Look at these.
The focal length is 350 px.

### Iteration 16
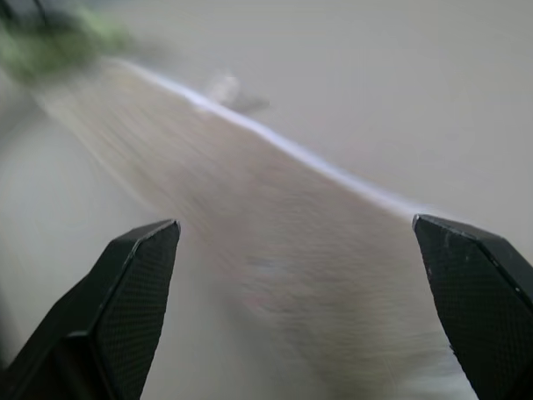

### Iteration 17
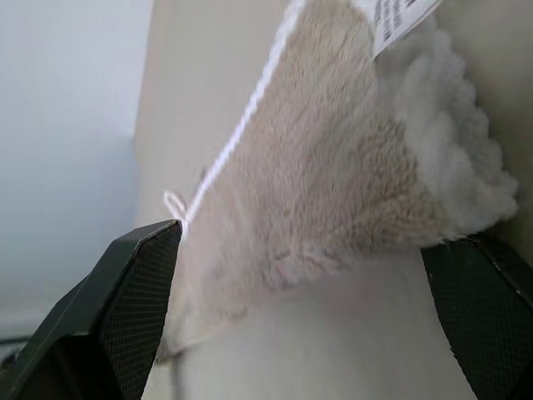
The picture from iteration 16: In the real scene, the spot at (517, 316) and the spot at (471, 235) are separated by 0.8 in, point to point.
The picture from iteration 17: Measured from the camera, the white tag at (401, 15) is 3.3 in away.
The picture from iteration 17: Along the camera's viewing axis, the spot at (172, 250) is 3.7 in out.
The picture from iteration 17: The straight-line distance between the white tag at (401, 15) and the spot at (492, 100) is 1.2 in.
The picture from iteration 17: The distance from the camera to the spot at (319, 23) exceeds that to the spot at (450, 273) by 1.3 in.
